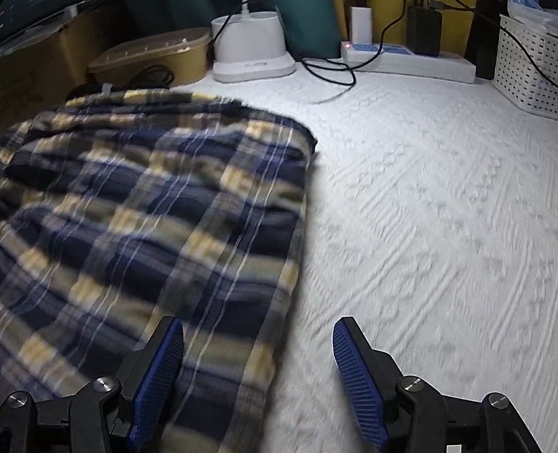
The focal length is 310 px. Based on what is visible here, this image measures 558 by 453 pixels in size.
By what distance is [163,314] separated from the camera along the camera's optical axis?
0.119m

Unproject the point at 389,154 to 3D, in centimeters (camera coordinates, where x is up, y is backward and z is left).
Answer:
(5.5, -22.0, -8.4)

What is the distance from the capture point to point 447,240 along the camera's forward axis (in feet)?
0.531

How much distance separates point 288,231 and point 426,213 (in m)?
0.092

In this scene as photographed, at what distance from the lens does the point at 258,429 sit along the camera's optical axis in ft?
0.316

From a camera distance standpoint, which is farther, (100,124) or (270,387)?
(100,124)

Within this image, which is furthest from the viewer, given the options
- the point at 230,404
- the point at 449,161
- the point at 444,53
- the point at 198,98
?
the point at 444,53

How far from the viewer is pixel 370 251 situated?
0.527ft

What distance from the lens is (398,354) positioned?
121mm

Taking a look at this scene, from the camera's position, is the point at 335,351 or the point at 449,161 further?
the point at 449,161

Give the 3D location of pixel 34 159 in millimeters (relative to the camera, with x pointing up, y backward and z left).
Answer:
(49, -158, 164)

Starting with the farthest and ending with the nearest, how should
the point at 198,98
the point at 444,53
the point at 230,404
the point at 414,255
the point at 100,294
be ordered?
the point at 444,53
the point at 198,98
the point at 414,255
the point at 100,294
the point at 230,404

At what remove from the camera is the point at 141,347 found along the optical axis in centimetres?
10.8

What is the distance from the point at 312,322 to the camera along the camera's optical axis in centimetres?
13.6

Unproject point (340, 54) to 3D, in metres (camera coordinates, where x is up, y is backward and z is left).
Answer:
(0.248, -0.393, -0.091)

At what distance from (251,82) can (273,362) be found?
318 mm

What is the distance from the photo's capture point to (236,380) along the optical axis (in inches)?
4.11

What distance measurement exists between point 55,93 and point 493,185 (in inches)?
19.40

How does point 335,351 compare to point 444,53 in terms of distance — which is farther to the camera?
point 444,53

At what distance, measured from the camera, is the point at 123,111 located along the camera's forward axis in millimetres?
180

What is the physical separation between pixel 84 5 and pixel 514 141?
52.7cm

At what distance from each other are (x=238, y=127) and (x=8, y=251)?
16.3 centimetres

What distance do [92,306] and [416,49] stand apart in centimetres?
43.8
